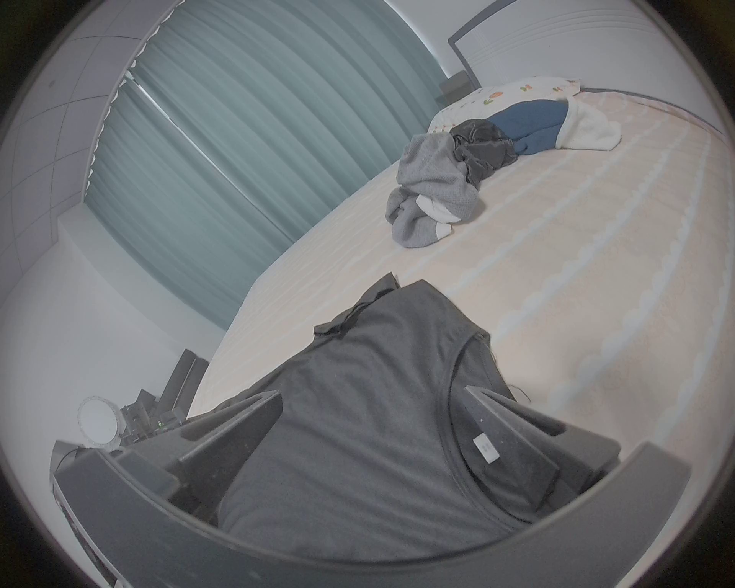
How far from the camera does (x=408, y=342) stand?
20.5cm

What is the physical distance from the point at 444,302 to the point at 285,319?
16.32 inches

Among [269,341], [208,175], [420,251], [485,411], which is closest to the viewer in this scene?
[485,411]

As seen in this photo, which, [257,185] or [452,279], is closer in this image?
[452,279]

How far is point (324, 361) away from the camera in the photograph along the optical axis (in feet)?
0.914

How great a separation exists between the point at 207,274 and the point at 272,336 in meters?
1.881

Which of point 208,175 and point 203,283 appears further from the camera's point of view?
point 203,283

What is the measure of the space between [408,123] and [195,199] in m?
1.786

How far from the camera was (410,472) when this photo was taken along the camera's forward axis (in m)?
0.123

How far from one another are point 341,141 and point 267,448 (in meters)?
1.580

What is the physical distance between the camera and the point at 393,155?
1238mm

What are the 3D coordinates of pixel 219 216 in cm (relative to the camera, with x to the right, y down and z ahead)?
(-124.1, -65.2, 136.8)

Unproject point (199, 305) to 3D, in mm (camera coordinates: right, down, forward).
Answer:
(-2005, 136, 1935)

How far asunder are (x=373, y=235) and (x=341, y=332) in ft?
0.882

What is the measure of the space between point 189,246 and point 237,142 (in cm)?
108.8

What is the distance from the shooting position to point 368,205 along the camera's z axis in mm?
684

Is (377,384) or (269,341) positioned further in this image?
(269,341)

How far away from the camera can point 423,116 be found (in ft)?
3.494

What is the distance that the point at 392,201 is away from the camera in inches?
15.60

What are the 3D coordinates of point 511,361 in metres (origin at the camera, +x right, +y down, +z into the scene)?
(0.119, 0.056, 0.136)

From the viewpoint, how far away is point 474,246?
240 mm

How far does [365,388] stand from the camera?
20.6 cm

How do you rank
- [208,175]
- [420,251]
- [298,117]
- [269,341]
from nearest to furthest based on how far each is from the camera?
[420,251], [269,341], [298,117], [208,175]
